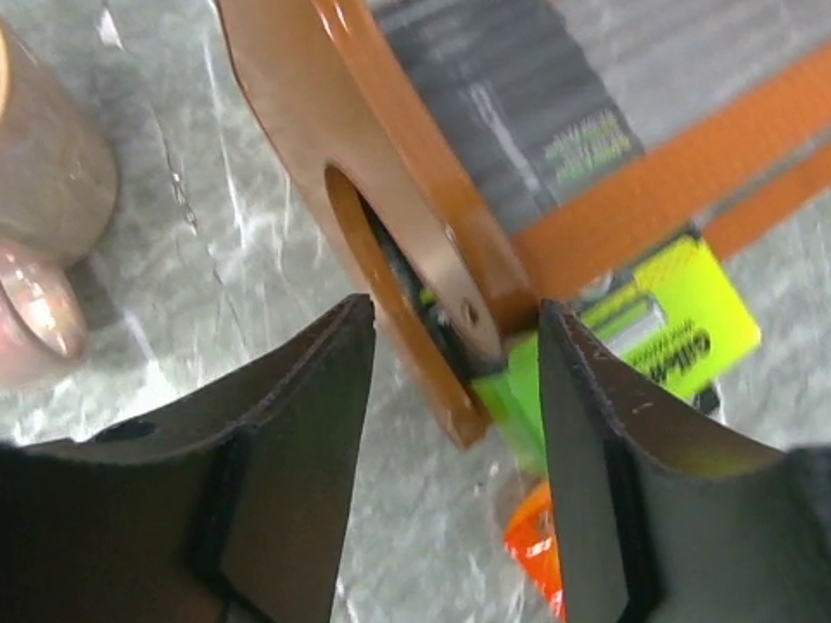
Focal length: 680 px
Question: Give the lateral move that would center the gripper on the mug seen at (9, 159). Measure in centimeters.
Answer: left 12.6

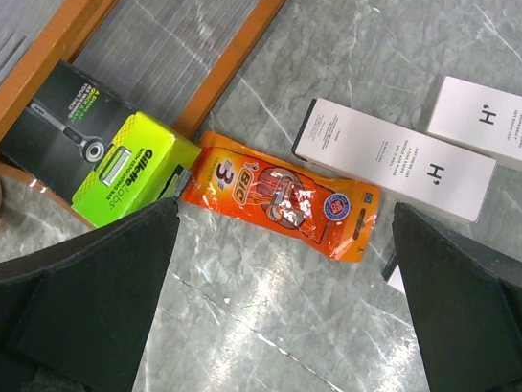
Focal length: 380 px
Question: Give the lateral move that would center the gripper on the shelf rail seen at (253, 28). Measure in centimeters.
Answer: left 4.5

